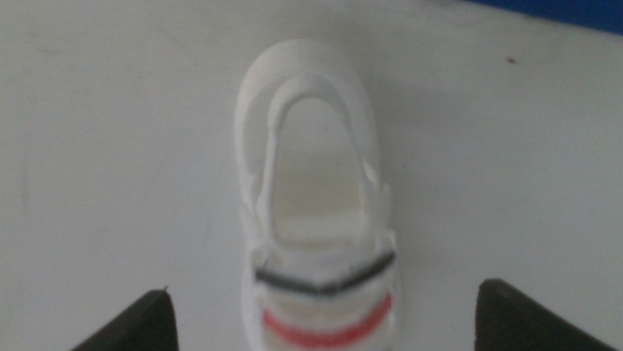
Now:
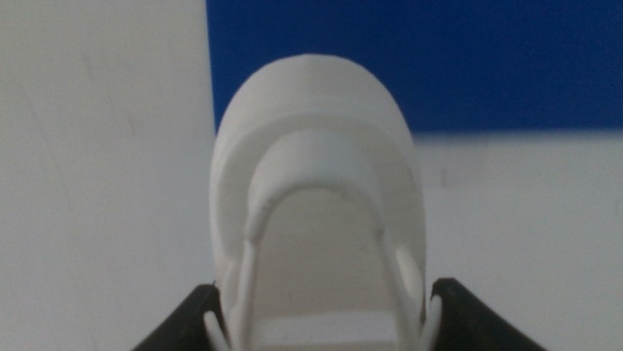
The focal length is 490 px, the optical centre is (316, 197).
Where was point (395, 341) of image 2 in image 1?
moved
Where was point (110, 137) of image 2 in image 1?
out of view
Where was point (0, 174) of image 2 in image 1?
out of view
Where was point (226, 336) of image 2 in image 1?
moved
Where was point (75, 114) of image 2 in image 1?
out of view
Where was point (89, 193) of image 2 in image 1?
out of view
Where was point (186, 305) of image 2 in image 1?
on the gripper
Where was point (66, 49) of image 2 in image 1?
out of view
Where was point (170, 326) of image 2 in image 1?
on the gripper
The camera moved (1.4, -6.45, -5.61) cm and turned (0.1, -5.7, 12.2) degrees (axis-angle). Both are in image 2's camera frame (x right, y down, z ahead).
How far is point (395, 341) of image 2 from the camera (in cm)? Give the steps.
Same point in image 1: it moved, so can't triangulate
Depth ≈ 10.8 cm
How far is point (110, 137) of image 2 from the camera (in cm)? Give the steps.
Same point in image 1: out of view, so can't triangulate
Depth ≈ 19.8 cm
